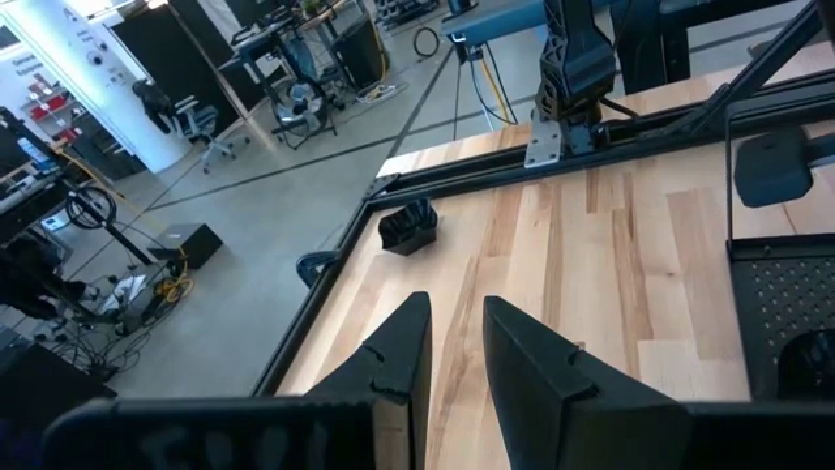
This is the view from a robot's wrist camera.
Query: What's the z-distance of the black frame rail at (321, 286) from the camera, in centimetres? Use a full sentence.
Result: The black frame rail at (321, 286) is at a depth of 61.8 centimetres.
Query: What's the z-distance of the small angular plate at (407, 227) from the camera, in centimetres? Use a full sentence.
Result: The small angular plate at (407, 227) is at a depth of 60.0 centimetres.
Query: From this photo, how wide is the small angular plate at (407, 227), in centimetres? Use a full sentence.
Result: The estimated width of the small angular plate at (407, 227) is 8.5 centimetres.
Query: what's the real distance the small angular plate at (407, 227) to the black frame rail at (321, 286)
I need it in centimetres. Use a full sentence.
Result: The 3D distance between the small angular plate at (407, 227) and the black frame rail at (321, 286) comes to 15.4 centimetres.
